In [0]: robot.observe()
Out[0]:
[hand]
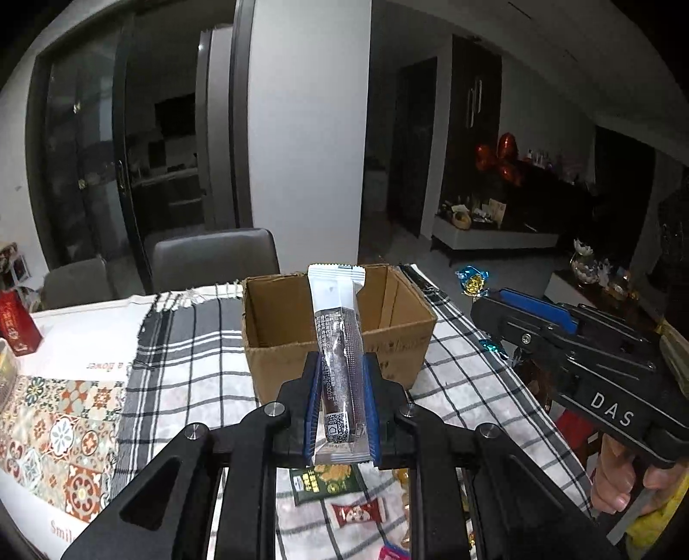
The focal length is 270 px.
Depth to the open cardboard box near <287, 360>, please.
The image puts the open cardboard box near <287, 360> at a depth of 0.275 metres.

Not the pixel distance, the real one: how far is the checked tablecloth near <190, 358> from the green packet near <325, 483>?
The green packet near <325, 483> lies at a distance from the checked tablecloth near <190, 358> of about 0.326 metres.

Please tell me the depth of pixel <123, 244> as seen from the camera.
Relative to the camera, pixel <123, 244> sits at a depth of 1.202 metres.

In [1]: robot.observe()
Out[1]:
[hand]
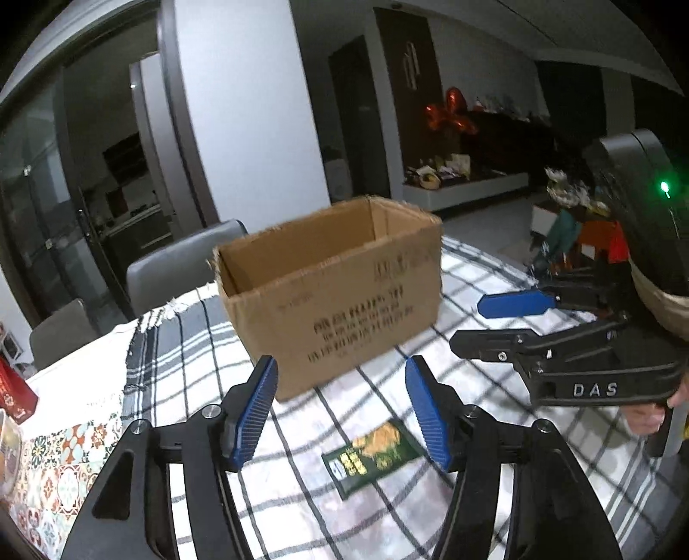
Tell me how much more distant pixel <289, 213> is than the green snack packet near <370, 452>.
The difference in camera distance, pixel <289, 213> minus the green snack packet near <370, 452>, is 1.128 metres.

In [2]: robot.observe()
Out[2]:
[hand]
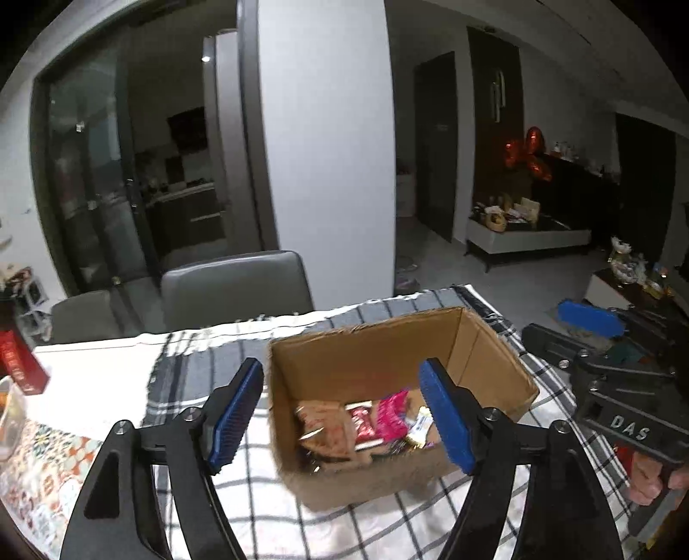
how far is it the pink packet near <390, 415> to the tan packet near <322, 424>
The distance separating the pink packet near <390, 415> and the tan packet near <322, 424> is roughly 0.083 metres.

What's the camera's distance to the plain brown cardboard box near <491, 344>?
The plain brown cardboard box near <491, 344> has a depth from the camera of 0.251 metres.

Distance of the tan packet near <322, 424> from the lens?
The tan packet near <322, 424> is at a depth of 0.292 metres.

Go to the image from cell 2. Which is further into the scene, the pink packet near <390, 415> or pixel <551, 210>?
Of the pink packet near <390, 415> and pixel <551, 210>, the more remote from the camera is pixel <551, 210>.

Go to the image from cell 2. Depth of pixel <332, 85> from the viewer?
The distance between the lens and pixel <332, 85> is 0.894 metres.

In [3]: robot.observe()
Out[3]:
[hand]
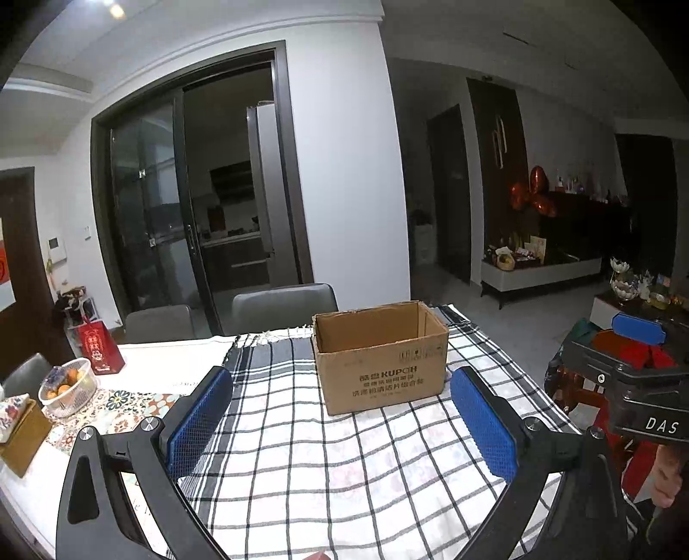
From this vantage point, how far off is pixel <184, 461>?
Relative to the camera, pixel <184, 461> sits at a depth of 0.063 metres.

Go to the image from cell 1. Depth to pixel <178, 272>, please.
The distance from the camera to pixel <178, 272> is 0.573 metres.

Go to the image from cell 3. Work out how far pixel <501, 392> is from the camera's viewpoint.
The distance from the camera to pixel <501, 392> comes out to 0.443 metres.

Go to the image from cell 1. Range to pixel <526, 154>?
Pixel <526, 154> has a depth from the camera of 2.568 metres.

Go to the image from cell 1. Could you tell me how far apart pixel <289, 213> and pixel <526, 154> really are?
Measured point to point, pixel <289, 213> and pixel <526, 154> are 3.377 metres apart.

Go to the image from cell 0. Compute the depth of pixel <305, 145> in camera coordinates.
The estimated depth of pixel <305, 145> from the camera is 1.152 metres.

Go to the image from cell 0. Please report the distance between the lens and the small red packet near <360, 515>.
The distance between the lens and the small red packet near <360, 515> is 0.220 metres.

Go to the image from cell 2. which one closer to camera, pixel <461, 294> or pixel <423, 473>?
Between pixel <461, 294> and pixel <423, 473>, the one that comes first in depth is pixel <423, 473>.

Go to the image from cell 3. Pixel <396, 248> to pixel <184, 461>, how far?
Measured point to point, pixel <396, 248> and pixel <184, 461> are 1.581 metres apart.

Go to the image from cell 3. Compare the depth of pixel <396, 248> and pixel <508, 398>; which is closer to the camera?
Checking pixel <396, 248> against pixel <508, 398>, the one with less depth is pixel <508, 398>.

